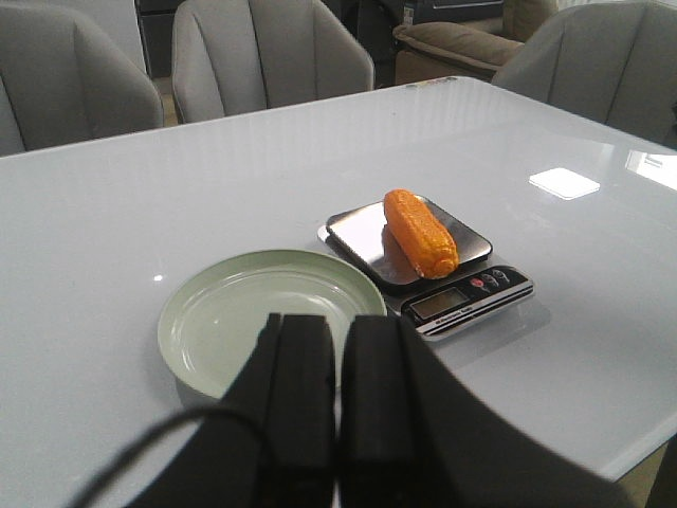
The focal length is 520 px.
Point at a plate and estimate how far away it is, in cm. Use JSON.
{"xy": [213, 320], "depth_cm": 47.8}
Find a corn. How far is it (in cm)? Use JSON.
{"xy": [426, 242], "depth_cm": 47.0}
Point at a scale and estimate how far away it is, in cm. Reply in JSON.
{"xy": [442, 306], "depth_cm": 47.5}
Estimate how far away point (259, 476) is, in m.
0.07
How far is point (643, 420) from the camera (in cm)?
40.4
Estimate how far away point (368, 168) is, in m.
0.78
